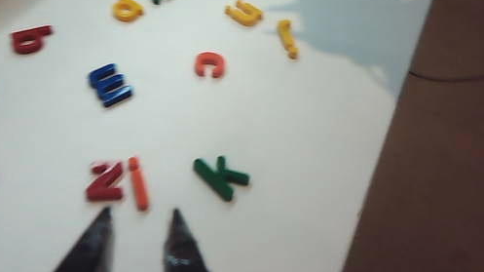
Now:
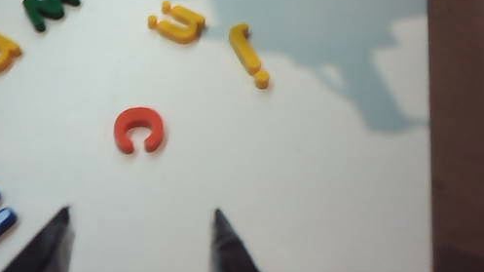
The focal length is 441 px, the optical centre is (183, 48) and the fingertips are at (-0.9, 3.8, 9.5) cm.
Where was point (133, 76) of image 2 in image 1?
[210, 37]
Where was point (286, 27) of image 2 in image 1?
[317, 28]
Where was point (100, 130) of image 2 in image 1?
[185, 61]
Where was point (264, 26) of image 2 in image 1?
[304, 25]
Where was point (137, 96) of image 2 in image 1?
[210, 48]
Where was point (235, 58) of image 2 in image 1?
[277, 39]
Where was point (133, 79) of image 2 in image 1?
[210, 39]
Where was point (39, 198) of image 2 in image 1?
[144, 87]
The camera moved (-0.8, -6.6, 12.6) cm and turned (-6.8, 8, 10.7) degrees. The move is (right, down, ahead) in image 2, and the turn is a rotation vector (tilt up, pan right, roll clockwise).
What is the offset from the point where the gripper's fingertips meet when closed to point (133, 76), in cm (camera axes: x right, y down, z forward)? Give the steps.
Match in image 1: (210, 37)
Lens distortion: small
Without the rotation = (210, 37) rotated by (6.8, -8, -10.7) degrees = (141, -15)
Shift in y = -15 − 76 = -91 px
Pixels from centre = -15 − 48 = -63 px
Depth = (focal length × move down − pixels from centre × move ahead) ÷ shift = (441 × (-6.6) − (-63) × 12.6) ÷ (-91) = (-2910.6 − (-793.8)) ÷ (-91) = -2116.8 ÷ (-91) = 23.3 cm
Right of the camera = (x − centre x) × depth ÷ focal length = (133 − 183) × 23.3 ÷ 441 = -2.6 cm
Down from the camera = (y − centre y) × depth ÷ focal length = (76 − 48) × 23.3 ÷ 441 = 1.5 cm
From the fingertips = (right, down, depth) − fingertips = (-2.6, 1.5, 23.3) − (-0.9, 3.8, 9.5) = (-1.7, -2.3, 13.8) cm
Between the fingers? no
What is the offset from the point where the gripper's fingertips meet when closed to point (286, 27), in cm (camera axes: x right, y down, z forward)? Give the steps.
Match in image 1: (317, 28)
Lens distortion: small
Without the rotation = (317, 28) rotated by (6.8, -8, -10.7) degrees = (243, -42)
Shift in y = -42 − 27 = -69 px
Pixels from centre = -42 − 48 = -90 px
Depth = (focal length × move down − pixels from centre × move ahead) ÷ shift = (441 × (-6.6) − (-90) × 12.6) ÷ (-69) = (-2910.6 − (-1134)) ÷ (-69) = -1776.6 ÷ (-69) = 25.7 cm
Right of the camera = (x − centre x) × depth ÷ focal length = (286 − 183) × 25.7 ÷ 441 = 6.0 cm
Down from the camera = (y − centre y) × depth ÷ focal length = (27 − 48) × 25.7 ÷ 441 = -1.2 cm
From the fingertips = (right, down, depth) − fingertips = (6.0, -1.2, 25.7) − (-0.9, 3.8, 9.5) = (6.9, -5.0, 16.2) cm
Between the fingers? no
